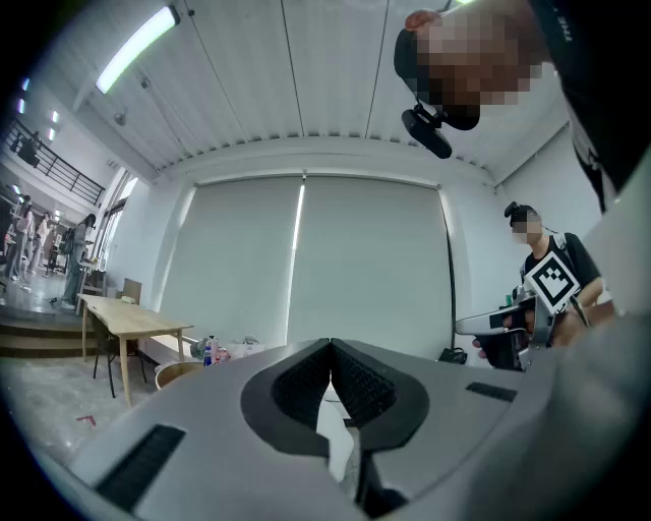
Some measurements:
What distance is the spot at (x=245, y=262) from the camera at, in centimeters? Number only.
151.9
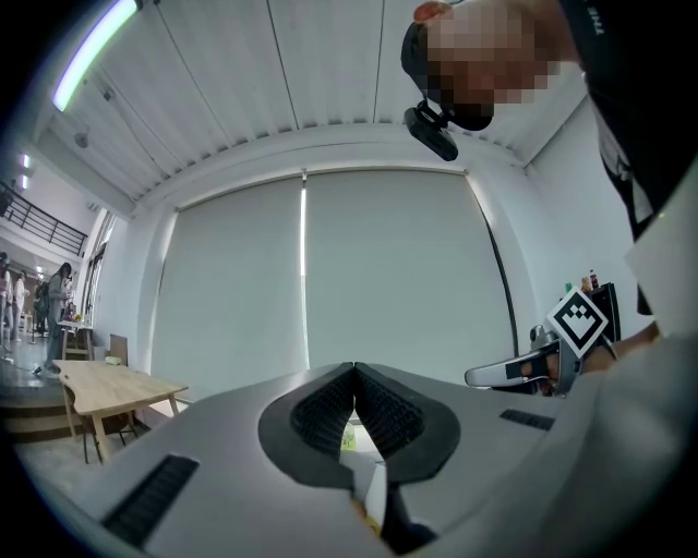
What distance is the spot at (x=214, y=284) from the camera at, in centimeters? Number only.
118.3
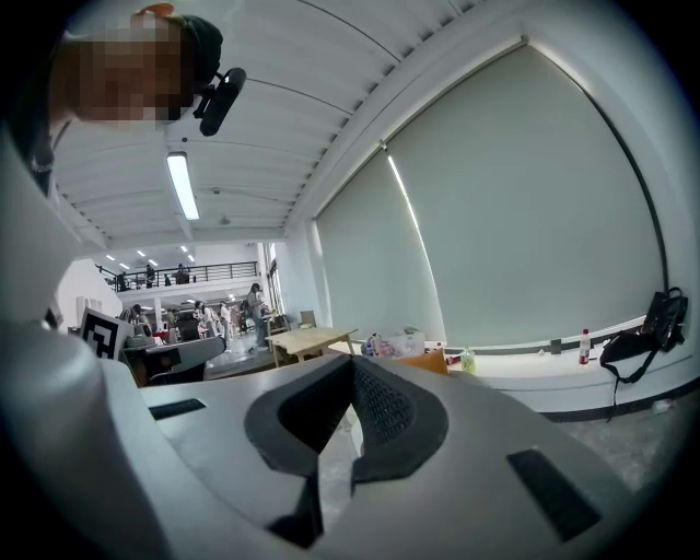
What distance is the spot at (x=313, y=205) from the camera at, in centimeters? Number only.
254.2
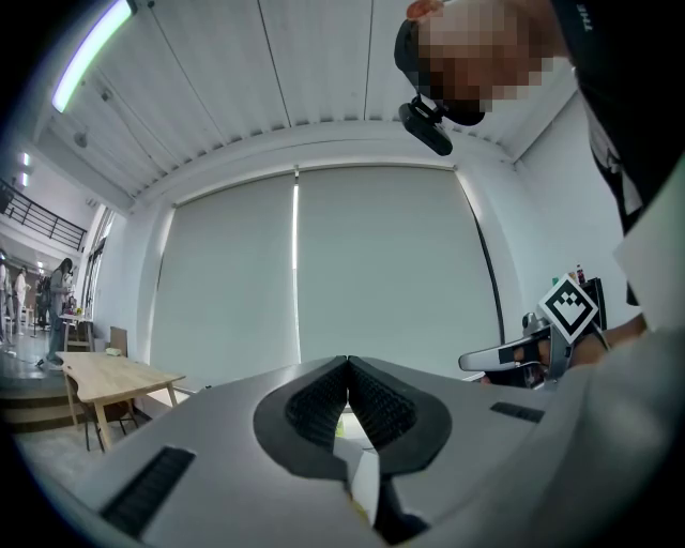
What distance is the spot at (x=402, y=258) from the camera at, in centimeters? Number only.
120.8
